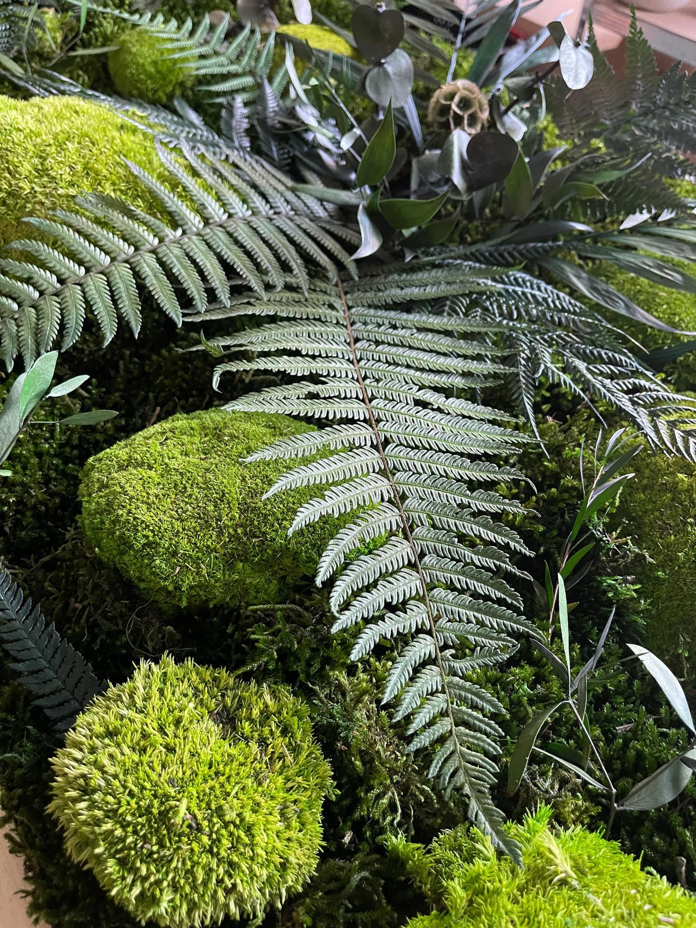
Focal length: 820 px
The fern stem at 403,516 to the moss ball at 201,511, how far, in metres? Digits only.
0.094
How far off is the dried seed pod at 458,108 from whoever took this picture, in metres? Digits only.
0.516
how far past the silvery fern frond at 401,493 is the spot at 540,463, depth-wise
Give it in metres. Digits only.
0.081
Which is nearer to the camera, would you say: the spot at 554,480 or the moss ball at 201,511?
moss ball at 201,511
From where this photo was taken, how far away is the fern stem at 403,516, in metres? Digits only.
0.357
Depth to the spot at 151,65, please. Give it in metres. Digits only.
0.568
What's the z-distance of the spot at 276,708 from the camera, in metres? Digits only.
0.347
